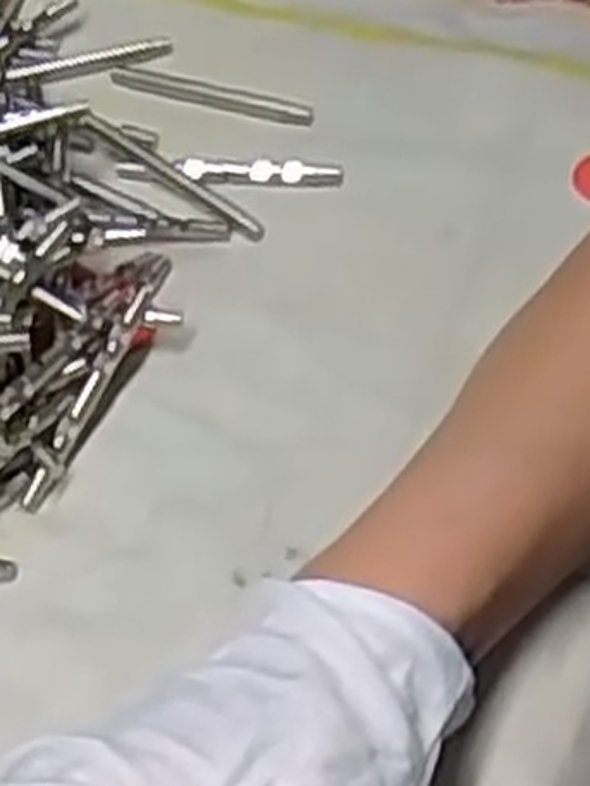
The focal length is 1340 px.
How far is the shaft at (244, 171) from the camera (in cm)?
41.3
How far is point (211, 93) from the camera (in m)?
0.429
